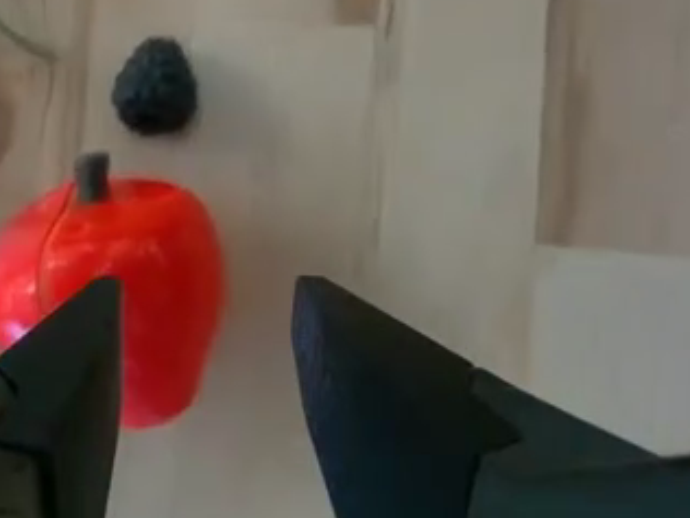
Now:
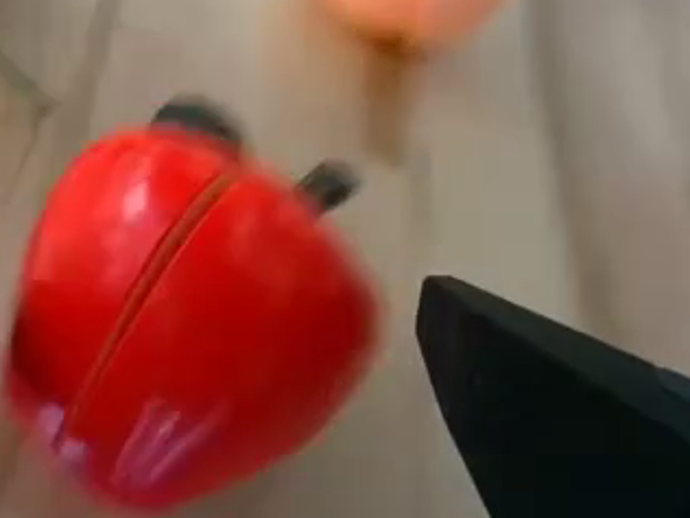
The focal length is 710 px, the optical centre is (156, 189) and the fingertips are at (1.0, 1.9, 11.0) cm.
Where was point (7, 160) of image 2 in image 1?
[35, 107]
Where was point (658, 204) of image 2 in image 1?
out of view
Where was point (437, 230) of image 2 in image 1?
[405, 82]
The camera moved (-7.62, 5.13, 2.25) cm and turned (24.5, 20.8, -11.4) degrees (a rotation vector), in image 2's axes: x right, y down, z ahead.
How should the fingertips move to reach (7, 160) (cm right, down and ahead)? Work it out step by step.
In image 1: (35, 107)
Lens distortion: small
With the camera's turn undone = (35, 107) rotated by (-24.5, -20.8, 11.4) degrees = (-286, 373)
Disparity in x = -286 − 7 = -293 px
Pixels from centre = -286 − 156 = -442 px
Depth = (focal length × move right − pixels from centre × move ahead) / disparity = (710 × (-7.62) − (-442) × 2.25) / (-293) = (-5410.2 − (-994.5)) / (-293) = -4415.7 / (-293) = 15.1 cm
Right of the camera = (x − centre x) × depth / focal length = (7 − 156) × 15.1 / 710 = -3.2 cm
Down from the camera = (y − centre y) × depth / focal length = (160 − 189) × 15.1 / 710 = -0.6 cm
From the fingertips = (right, down, depth) − fingertips = (-3.2, -0.6, 15.1) − (1.0, 1.9, 11.0) = (-4.2, -2.5, 4.1) cm
Is that point where the fingertips would close? no
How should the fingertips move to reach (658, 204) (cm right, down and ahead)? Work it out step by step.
In image 1: out of view, so can't triangulate
Depth by eye ≈ 19.2 cm
Right of the camera ≈ 13.8 cm
Down from the camera ≈ 0.4 cm
From the fingertips = (right, down, depth) − fingertips = (13.8, 0.4, 19.2) − (1.0, 1.9, 11.0) = (12.8, -1.5, 8.2) cm
Is that point where the fingertips would close? no
